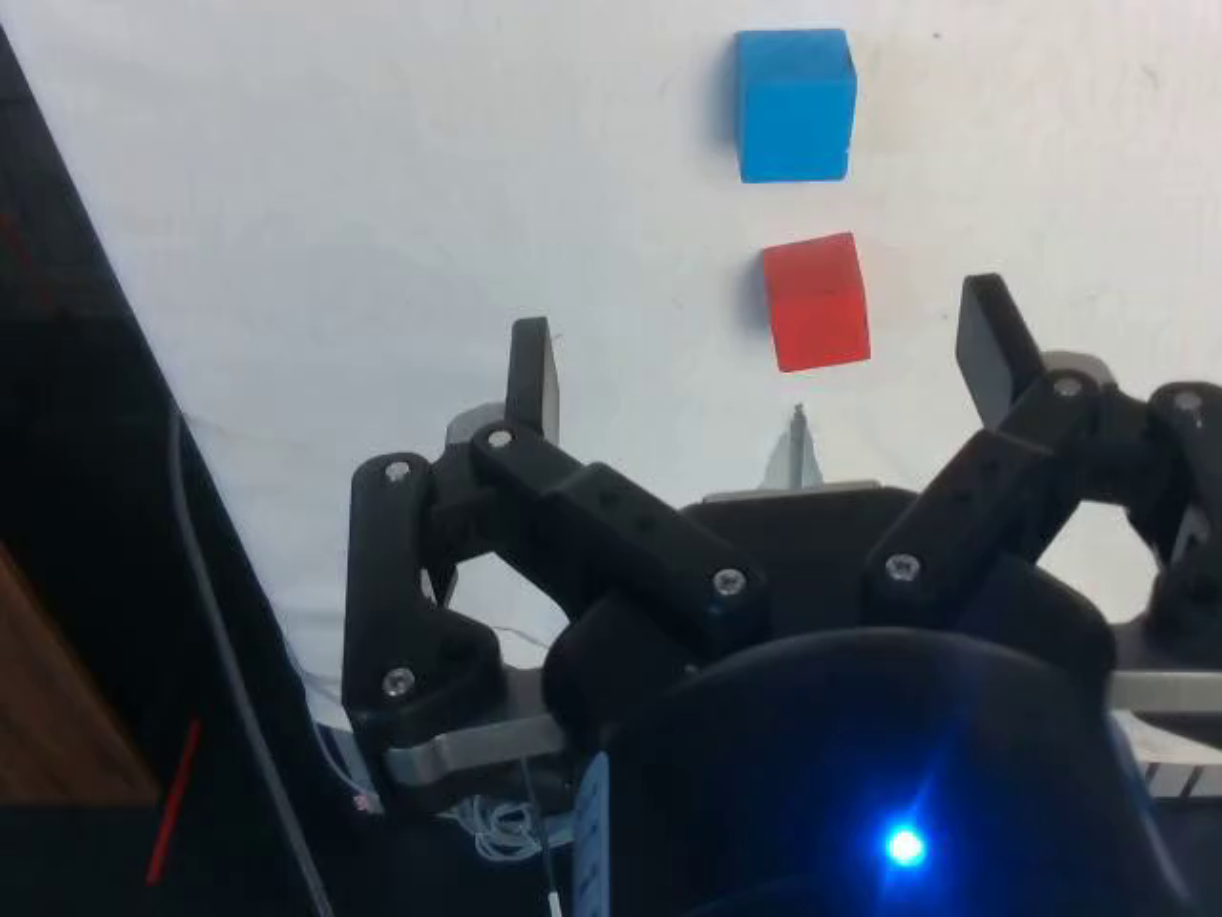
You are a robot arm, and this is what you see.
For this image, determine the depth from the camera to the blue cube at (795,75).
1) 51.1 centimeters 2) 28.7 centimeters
1) 51.1 centimeters
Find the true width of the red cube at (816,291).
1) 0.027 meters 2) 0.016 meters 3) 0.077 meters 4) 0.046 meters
4) 0.046 meters
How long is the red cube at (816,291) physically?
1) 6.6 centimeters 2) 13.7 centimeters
1) 6.6 centimeters
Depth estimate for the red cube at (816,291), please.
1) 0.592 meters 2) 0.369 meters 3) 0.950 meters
1) 0.592 meters
